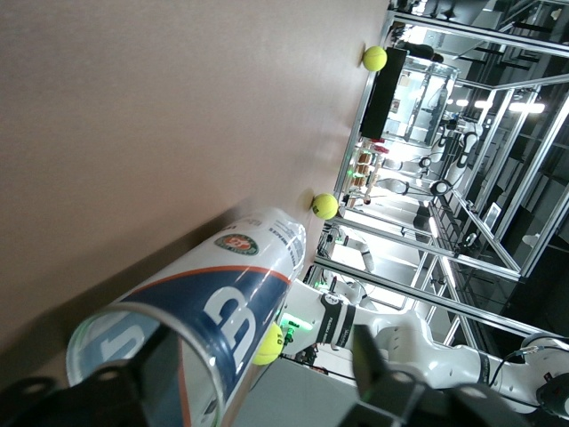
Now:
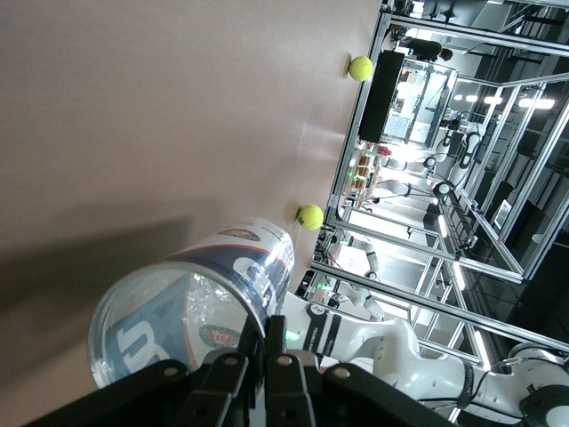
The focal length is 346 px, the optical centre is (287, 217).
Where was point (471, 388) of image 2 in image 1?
[487, 377]
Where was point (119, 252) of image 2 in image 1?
[193, 203]
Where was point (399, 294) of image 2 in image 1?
[399, 288]
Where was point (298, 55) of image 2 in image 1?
[334, 31]
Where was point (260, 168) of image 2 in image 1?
[296, 144]
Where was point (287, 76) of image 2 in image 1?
[324, 51]
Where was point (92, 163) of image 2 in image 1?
[188, 95]
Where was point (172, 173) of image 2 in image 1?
[239, 127]
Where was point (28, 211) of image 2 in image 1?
[136, 133]
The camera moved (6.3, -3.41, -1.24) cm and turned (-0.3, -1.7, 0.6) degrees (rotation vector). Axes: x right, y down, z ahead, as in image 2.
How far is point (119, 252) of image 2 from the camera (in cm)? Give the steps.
In image 1: (193, 203)
Lens distortion: small
Corrected for the turn = (193, 203) rotated by (0.3, 1.7, -0.6) degrees = (204, 202)
Parallax in x = 204 − 119 = 85 px
Pixels from centre = 204 − 287 = -83 px
Depth = (focal length × move right − pixels from centre × move ahead) / parallax = (346 × 6.3 − (-83) × (-1.24)) / 85 = (2179.8 − 102.92) / 85 = 2076.88 / 85 = 24.4 cm
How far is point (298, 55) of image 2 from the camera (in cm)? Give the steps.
In image 1: (334, 31)
Lens distortion: small
Corrected for the turn = (334, 31) rotated by (0.3, 1.7, -0.6) degrees = (343, 27)
Parallax in x = 343 − 298 = 45 px
Pixels from centre = 343 − 287 = 56 px
Depth = (focal length × move right − pixels from centre × move ahead) / parallax = (346 × 6.3 − 56 × (-1.24)) / 45 = (2179.8 − (-69.44)) / 45 = 2249.24 / 45 = 50.0 cm
